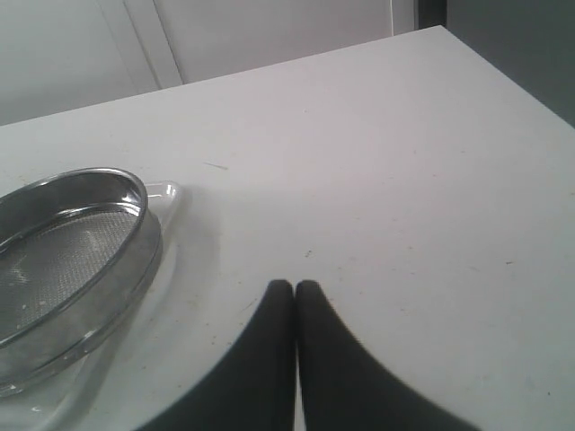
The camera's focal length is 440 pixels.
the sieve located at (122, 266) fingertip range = 0.219 meters
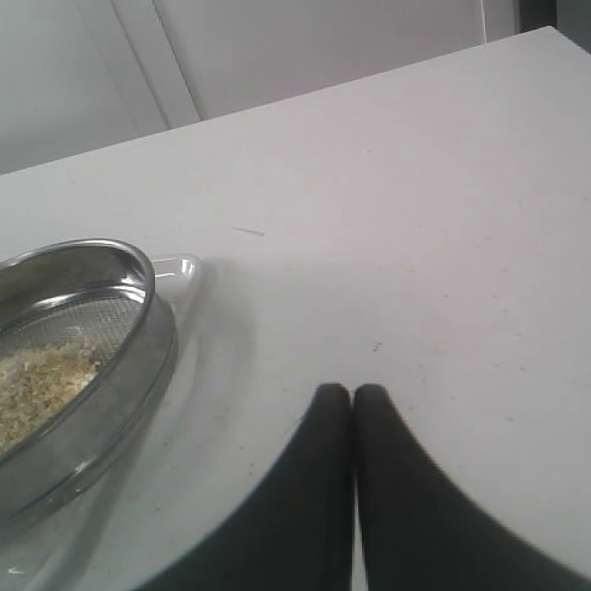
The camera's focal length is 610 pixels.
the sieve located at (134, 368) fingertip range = 0.225 meters
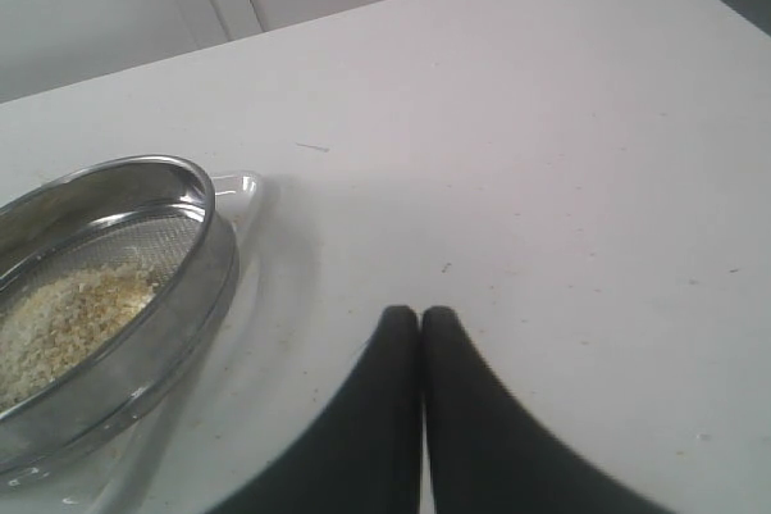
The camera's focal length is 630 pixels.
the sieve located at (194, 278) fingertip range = 0.224 meters
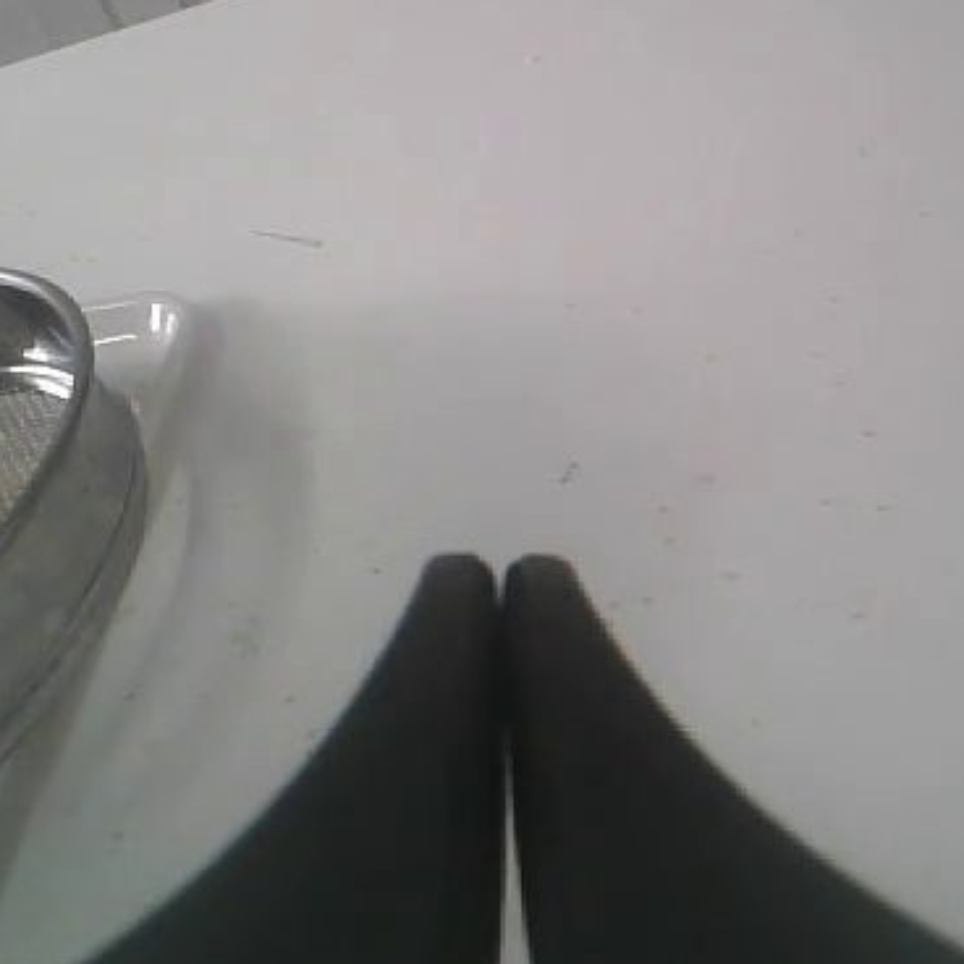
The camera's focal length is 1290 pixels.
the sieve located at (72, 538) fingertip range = 0.248 meters
